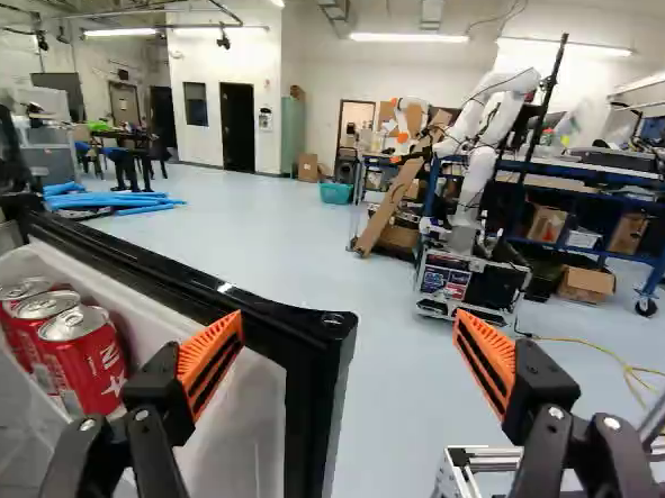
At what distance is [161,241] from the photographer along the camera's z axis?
239.4cm

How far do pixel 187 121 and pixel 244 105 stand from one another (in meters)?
1.556

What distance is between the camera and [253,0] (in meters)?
5.540

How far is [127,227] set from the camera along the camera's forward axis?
2609mm

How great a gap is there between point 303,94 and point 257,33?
1414 mm

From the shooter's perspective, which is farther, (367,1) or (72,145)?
(367,1)

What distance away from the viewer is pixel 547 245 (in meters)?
1.985

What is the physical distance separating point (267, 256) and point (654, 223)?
293.9 cm

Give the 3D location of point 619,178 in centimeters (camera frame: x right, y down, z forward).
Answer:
(192.0, -47.7, 167.4)

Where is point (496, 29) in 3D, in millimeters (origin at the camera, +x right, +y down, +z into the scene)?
(2995, -4004, 4764)

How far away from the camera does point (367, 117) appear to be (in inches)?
237.87

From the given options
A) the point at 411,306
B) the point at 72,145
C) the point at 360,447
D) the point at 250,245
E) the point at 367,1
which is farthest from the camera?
the point at 367,1

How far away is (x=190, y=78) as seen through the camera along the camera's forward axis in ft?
20.869

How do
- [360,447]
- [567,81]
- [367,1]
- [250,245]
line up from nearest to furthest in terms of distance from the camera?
[360,447]
[250,245]
[567,81]
[367,1]

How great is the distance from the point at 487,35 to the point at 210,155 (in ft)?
20.967

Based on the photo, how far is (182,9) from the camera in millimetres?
5609

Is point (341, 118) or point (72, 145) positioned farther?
point (341, 118)

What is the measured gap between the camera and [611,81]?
4236 millimetres

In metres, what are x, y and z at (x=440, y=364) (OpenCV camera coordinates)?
(0.528, 0.565, 1.271)

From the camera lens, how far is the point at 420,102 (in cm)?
456.6

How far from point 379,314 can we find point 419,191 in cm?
167.5

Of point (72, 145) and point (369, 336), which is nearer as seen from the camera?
point (369, 336)

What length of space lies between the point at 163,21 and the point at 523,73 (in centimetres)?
788.2
